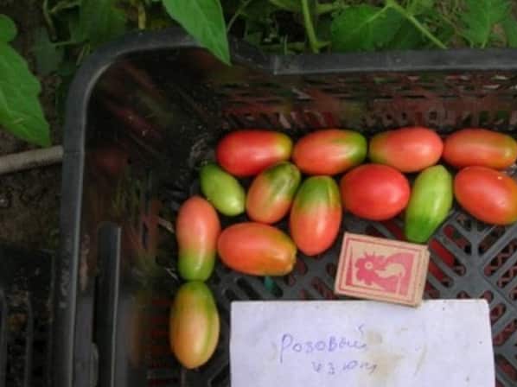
(1) how far between the small elongated tomato at [194, 325] and the spot at [225, 96]
Options: 0.235 meters | 0.130 meters
Solution: 0.130 meters
(2) Not the pixel distance, the real one: how far is the spot at [386, 266] from the spot at [344, 40]?
Options: 0.990 meters | 0.256 meters | 0.130 meters | 0.504 meters
Solution: 0.130 meters
(3) If I'm looking through this camera, how far away is the small elongated tomato at [194, 325]?
Options: 0.682 meters | 0.447 meters
Solution: 0.682 meters
